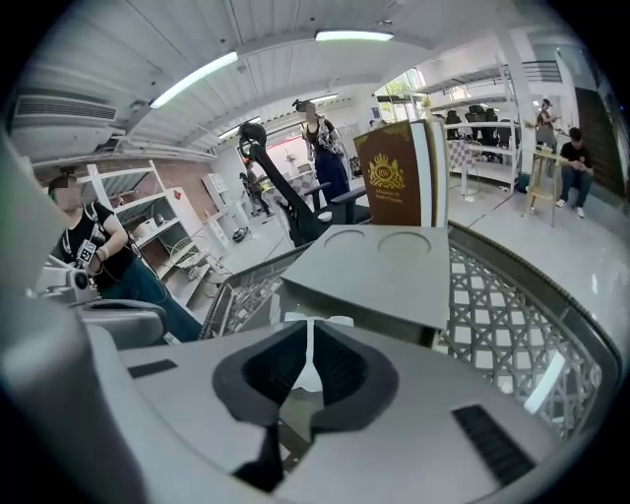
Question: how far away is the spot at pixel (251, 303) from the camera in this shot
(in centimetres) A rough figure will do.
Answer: About 31 cm from the camera.

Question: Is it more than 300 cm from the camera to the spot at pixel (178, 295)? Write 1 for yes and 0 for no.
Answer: 0

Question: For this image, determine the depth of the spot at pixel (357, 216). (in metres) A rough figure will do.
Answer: The depth is 0.87 m.

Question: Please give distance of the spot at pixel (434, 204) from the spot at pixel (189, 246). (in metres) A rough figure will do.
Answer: Just about 2.58 m.

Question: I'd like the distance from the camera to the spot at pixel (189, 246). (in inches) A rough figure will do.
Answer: I'd say 71 in.

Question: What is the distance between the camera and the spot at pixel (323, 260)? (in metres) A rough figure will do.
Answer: The depth is 0.25 m.

